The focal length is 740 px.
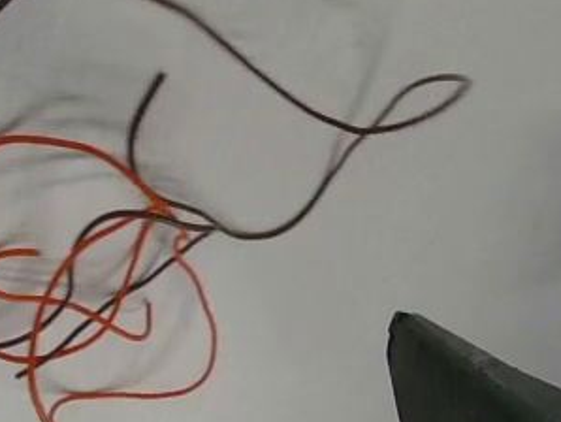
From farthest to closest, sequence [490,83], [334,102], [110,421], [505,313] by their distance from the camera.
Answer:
[505,313] > [490,83] > [110,421] > [334,102]

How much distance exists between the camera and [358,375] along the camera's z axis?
349 mm

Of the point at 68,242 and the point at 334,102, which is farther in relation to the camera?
the point at 334,102

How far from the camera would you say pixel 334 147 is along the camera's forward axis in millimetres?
244

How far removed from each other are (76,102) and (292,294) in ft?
0.426

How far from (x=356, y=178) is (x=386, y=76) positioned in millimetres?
38

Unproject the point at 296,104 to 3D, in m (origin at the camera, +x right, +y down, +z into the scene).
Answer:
(0.004, -0.031, 0.222)

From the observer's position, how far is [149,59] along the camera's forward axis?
0.181m

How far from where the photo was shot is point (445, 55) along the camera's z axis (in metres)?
0.252

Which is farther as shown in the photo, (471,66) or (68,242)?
(471,66)

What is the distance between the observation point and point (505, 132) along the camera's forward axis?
0.303 meters

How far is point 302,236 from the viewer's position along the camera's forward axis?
0.260 metres

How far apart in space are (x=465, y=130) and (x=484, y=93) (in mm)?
15

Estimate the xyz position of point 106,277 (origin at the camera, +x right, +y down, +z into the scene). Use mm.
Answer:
(-51, 20, 213)

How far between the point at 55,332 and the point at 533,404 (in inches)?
6.01

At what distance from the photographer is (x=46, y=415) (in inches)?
8.94

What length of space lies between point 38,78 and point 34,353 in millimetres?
85

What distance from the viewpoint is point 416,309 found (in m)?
0.346

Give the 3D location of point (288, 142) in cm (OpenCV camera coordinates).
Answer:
(0.2, -2.1, 22.9)

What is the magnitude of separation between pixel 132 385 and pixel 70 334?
0.044 meters

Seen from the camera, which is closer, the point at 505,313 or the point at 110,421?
the point at 110,421

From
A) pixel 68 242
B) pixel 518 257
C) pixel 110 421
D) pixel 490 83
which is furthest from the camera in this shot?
pixel 518 257

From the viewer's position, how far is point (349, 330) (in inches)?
12.57
